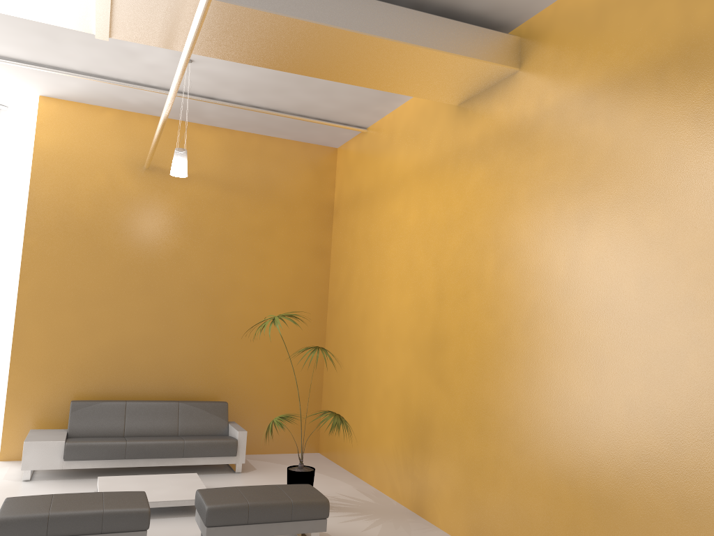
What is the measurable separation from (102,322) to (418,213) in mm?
4296

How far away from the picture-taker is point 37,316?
762cm

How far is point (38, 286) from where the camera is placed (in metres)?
7.65

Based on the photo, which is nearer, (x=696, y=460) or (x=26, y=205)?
(x=696, y=460)

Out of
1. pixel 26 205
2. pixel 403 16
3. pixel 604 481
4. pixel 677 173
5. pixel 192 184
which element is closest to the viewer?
pixel 677 173

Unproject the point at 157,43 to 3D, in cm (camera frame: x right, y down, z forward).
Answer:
(-162, -182, 501)

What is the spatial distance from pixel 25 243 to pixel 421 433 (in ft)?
17.4

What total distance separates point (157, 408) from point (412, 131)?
15.1 ft

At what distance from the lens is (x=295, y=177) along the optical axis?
905 centimetres

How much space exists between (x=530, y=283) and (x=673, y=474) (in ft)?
5.81

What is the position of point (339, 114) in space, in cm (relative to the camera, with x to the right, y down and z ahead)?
(-23, -195, 784)

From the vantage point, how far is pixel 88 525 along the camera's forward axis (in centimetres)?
439

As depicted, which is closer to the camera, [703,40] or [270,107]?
[703,40]

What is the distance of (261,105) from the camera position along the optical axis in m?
7.70

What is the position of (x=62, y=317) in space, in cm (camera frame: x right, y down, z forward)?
(-368, 61, 772)

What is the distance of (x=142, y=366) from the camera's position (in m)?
8.06

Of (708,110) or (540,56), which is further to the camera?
(540,56)

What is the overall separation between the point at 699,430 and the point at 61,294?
7088 millimetres

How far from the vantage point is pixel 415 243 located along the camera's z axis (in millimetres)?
6762

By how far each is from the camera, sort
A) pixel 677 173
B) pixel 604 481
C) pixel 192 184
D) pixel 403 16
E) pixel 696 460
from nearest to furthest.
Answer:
1. pixel 696 460
2. pixel 677 173
3. pixel 604 481
4. pixel 403 16
5. pixel 192 184

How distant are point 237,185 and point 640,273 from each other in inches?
238

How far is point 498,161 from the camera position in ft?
17.9

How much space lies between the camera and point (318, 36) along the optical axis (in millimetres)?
4792
